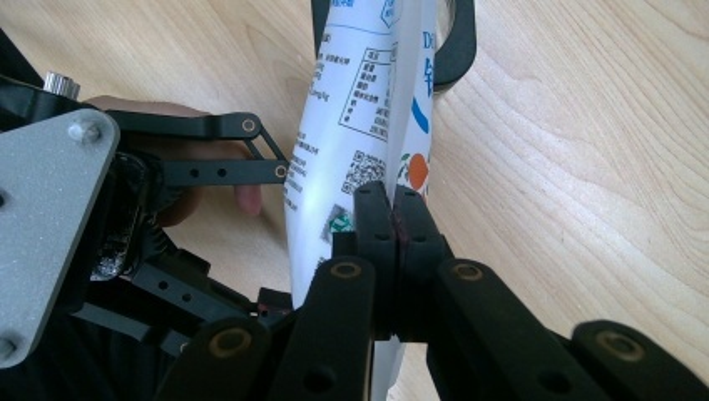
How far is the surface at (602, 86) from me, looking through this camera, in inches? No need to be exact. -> 9 inches
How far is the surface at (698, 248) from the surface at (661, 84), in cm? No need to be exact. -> 11 centimetres
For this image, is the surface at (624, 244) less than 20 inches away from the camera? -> yes
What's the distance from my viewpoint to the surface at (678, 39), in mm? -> 236 millimetres
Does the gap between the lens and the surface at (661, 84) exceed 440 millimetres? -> no
